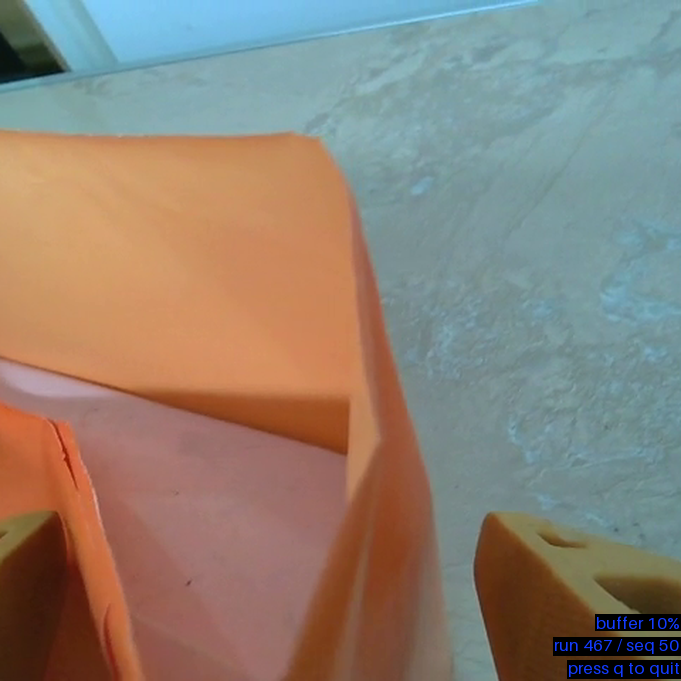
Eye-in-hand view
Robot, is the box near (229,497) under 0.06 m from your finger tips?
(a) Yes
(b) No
b
